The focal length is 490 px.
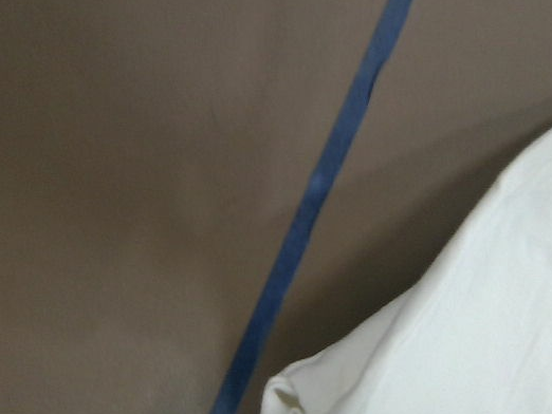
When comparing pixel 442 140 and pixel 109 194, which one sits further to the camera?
pixel 442 140

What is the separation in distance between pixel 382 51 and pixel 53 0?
0.112 meters

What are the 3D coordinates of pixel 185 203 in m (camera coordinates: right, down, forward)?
(-0.031, -0.001, 0.170)

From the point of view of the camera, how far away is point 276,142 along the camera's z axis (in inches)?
6.97

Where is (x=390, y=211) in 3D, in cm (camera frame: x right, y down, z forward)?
(4.6, 0.2, 19.8)

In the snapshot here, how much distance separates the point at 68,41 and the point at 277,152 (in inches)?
3.01

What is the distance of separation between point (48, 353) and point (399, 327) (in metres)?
0.133

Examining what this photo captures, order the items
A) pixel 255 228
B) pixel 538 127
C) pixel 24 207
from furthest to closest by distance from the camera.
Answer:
pixel 538 127, pixel 255 228, pixel 24 207

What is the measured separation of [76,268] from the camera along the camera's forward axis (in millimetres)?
163

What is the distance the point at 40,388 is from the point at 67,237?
0.054 m

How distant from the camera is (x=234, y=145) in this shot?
17.2 cm

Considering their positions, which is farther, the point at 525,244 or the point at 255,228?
the point at 525,244

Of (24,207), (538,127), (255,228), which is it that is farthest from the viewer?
(538,127)

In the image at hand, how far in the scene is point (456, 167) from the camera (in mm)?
203

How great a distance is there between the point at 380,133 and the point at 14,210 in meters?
0.131

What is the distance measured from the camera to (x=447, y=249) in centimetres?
20.7

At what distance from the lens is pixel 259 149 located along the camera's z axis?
0.176 metres

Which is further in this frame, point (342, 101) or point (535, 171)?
point (535, 171)

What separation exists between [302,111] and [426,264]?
0.085 meters

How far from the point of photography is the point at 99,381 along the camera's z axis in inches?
6.80

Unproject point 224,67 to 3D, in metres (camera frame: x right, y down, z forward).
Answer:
(-0.017, -0.047, 0.166)

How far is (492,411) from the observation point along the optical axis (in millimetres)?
229

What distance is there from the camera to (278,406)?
18.5 centimetres
